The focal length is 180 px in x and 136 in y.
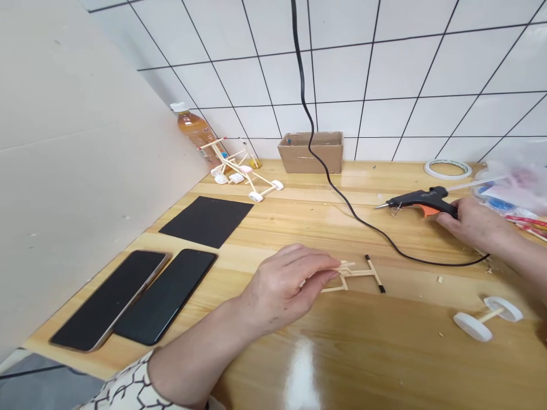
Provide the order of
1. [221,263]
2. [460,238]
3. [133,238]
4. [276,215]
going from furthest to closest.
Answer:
[133,238]
[276,215]
[221,263]
[460,238]

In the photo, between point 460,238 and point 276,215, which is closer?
point 460,238

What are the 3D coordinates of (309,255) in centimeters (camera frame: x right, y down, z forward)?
(3.6, 6.7, 17.3)

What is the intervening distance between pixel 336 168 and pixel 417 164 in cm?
20.7

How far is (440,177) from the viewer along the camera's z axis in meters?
0.35

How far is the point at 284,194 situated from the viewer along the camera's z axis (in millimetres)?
422

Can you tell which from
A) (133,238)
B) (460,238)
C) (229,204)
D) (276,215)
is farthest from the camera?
(229,204)

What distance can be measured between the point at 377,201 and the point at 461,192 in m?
0.18

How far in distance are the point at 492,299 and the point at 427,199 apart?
0.19m

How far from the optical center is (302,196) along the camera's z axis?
40.3 cm

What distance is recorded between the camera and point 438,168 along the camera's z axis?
0.37m

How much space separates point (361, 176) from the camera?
16.32 inches

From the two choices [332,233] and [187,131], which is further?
[187,131]

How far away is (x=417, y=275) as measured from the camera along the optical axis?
22.5 centimetres

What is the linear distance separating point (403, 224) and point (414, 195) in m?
0.07

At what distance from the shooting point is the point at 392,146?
1.301 feet

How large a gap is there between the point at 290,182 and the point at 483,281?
0.42 m

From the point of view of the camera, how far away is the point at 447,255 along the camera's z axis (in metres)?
0.23

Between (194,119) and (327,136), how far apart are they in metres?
0.30

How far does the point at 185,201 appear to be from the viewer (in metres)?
0.49

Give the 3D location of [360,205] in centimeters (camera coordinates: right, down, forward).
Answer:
(18.2, 0.1, 34.4)

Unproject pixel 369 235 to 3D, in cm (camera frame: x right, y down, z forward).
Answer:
(17.0, 7.2, 29.2)

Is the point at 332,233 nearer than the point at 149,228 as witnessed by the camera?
Yes
